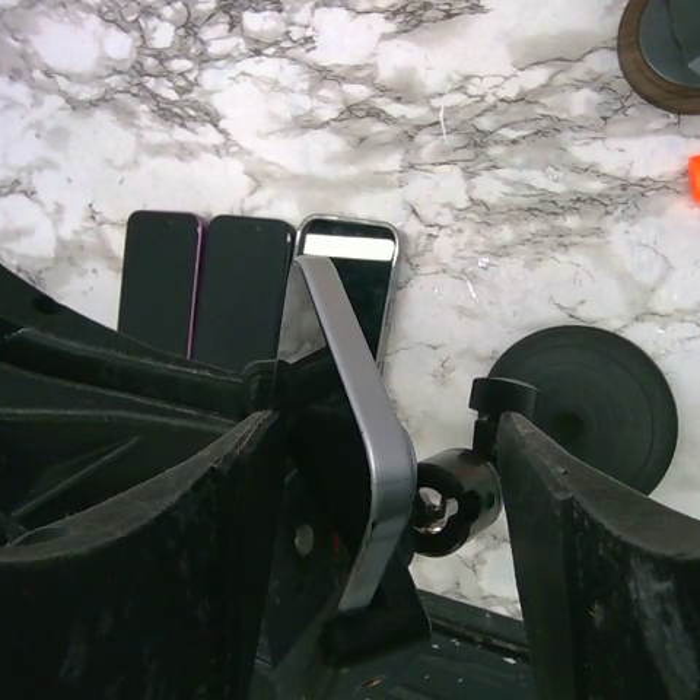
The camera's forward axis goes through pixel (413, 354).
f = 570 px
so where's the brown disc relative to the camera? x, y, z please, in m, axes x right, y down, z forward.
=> [0.146, -0.148, 0.324]
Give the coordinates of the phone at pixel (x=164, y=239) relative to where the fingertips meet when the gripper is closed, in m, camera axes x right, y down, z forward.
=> [-0.180, -0.105, 0.276]
